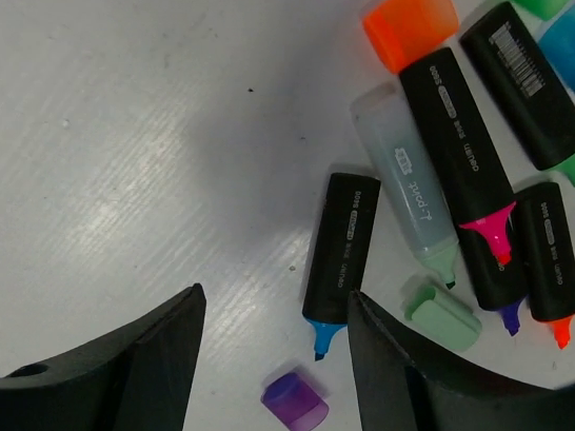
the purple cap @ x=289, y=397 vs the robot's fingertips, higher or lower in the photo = Lower.
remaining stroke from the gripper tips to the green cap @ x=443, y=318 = 2.8cm.
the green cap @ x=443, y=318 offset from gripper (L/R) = 8.5cm to the right.
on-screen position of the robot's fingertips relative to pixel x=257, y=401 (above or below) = Above.
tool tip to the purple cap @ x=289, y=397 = 10.1cm.
